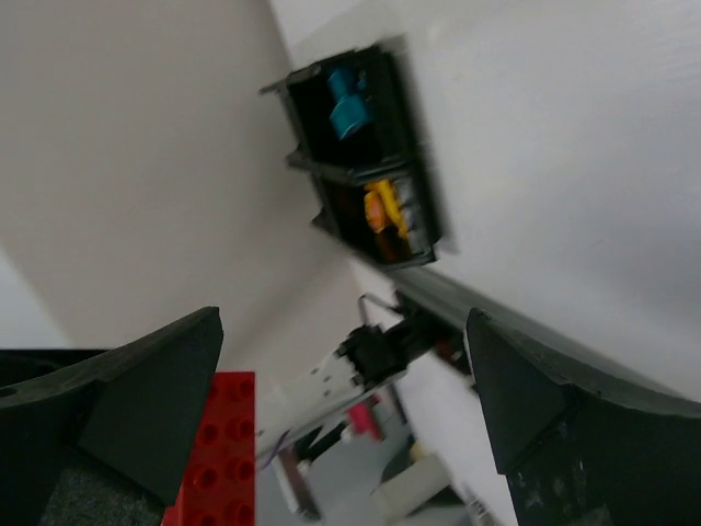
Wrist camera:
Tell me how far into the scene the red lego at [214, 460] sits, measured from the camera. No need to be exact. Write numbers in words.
sixteen centimetres
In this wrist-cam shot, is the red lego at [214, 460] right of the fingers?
no
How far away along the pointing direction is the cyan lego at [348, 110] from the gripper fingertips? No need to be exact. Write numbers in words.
thirty-eight centimetres
